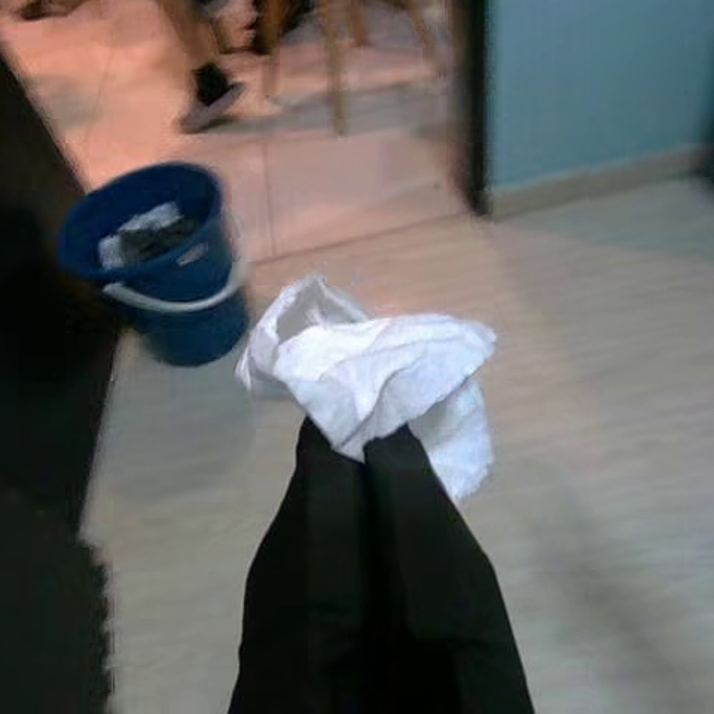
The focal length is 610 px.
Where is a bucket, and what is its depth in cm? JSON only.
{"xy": [182, 296], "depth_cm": 98.6}
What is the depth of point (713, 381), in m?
0.896
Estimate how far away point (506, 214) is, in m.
1.213
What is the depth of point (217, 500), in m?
0.954
